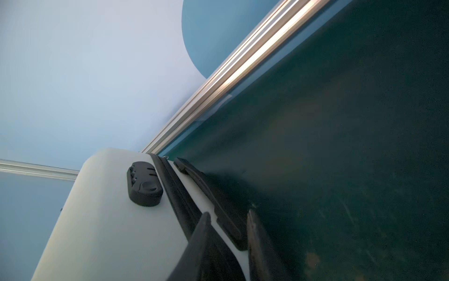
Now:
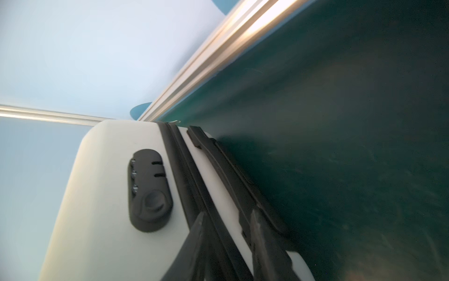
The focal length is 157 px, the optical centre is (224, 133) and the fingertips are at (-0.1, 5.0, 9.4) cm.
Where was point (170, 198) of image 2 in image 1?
[161, 187]
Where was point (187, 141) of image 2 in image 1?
[174, 168]
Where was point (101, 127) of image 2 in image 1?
[104, 149]
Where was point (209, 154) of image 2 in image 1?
[193, 172]
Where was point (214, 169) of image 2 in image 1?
[196, 185]
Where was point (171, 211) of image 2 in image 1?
[161, 195]
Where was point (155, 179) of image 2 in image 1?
[150, 176]
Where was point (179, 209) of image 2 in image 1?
[166, 199]
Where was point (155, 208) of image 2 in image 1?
[150, 188]
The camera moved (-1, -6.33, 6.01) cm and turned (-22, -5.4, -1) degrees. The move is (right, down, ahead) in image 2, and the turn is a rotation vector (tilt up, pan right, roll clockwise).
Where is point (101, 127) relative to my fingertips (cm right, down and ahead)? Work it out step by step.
Same point in image 1: (104, 149)
Lens distortion: small
With the camera's turn undone = (104, 149) rotated by (22, 5.4, 1) degrees = (122, 86)
Parallax in y = 86 - 127 = -41 px
Pixels from centre = 86 - 133 = -47 px
Depth = (focal length * move down - pixels from centre * move ahead) / parallax = (157 * (-6.33) - (-47) * 6.01) / (-41) = (-993.81 - (-282.47)) / (-41) = -711.34 / (-41) = 17.3 cm
Right of the camera = (x - centre x) * depth / focal length = (101 - 224) * 17.3 / 157 = -13.6 cm
Down from the camera = (y - centre y) * depth / focal length = (127 - 133) * 17.3 / 157 = -0.7 cm
From the fingertips = (right, down, depth) - fingertips = (-13.6, -0.7, 17.3) - (-0.1, 5.0, 9.4) = (-13.5, -5.7, 7.9) cm
Would the fingertips close on that exact spot? no
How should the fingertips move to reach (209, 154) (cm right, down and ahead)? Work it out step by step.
Same point in image 1: (193, 172)
Lens distortion: small
With the camera's turn undone = (193, 172) rotated by (22, 5.4, 1) degrees = (209, 110)
Parallax in y = 110 - 154 = -44 px
Pixels from centre = 110 - 133 = -23 px
Depth = (focal length * move down - pixels from centre * move ahead) / parallax = (157 * (-6.33) - (-23) * 6.01) / (-44) = (-993.81 - (-138.23)) / (-44) = -855.58 / (-44) = 19.4 cm
Right of the camera: about -1.8 cm
Down from the camera: about 2.4 cm
From the fingertips = (right, down, depth) - fingertips = (-1.8, 2.4, 19.4) - (-0.1, 5.0, 9.4) = (-1.7, -2.6, 10.0) cm
Would the fingertips close on that exact spot? no
